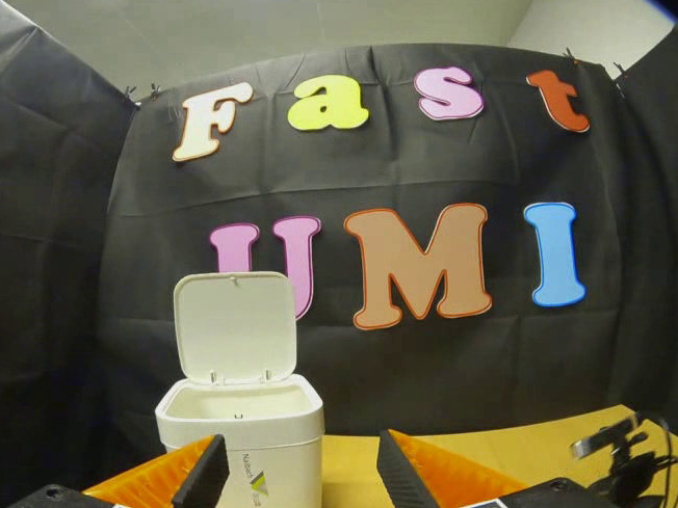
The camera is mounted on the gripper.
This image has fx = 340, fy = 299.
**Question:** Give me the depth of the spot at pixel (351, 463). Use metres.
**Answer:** 0.566 metres.

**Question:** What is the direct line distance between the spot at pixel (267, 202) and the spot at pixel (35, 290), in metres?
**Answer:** 0.664 metres.

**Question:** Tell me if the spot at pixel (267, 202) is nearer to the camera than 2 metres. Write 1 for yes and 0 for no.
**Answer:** 1

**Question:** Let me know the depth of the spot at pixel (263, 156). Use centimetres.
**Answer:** 85.1 centimetres.

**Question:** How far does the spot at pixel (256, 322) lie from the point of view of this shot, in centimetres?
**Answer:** 47.7 centimetres.

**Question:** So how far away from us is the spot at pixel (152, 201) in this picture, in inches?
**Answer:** 35.0 inches.

